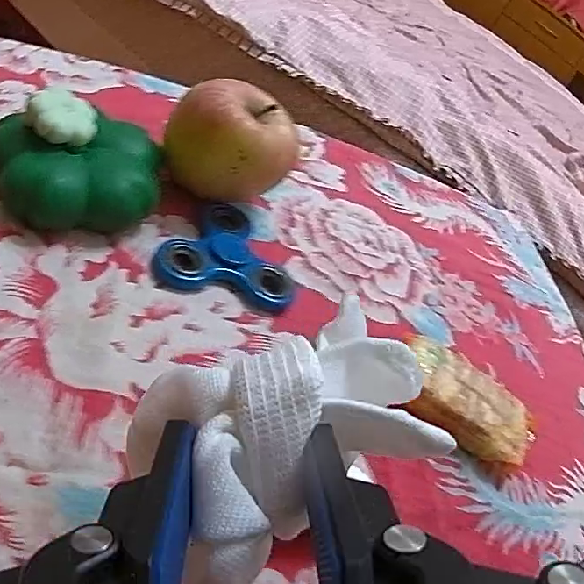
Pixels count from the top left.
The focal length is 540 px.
In Hebrew reading order, which of the green pepper toy or the blue fidget spinner would be read first? the blue fidget spinner
Suppose someone rolled the blue fidget spinner directly at the green pepper toy. Would it head toward the left or right of the photo? left
Calling sorted(objects, key=lambda o: o.y) on pixel coordinates with y pointing down, which is first, the apple or the blue fidget spinner? the apple
